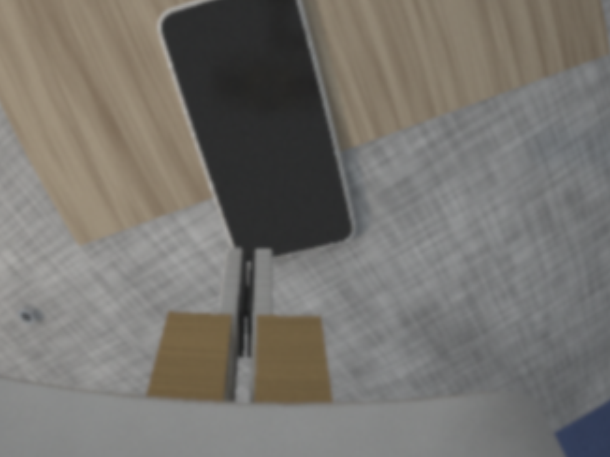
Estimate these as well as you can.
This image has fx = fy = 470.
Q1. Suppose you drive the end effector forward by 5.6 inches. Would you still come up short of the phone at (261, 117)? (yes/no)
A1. No.

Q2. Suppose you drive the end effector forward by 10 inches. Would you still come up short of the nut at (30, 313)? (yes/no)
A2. No.

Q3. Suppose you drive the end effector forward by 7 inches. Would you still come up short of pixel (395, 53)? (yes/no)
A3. No.

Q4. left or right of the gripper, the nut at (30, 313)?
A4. That's left.

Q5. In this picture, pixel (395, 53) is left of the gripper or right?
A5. I'd say right.

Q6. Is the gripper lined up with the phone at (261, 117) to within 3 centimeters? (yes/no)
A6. Yes.

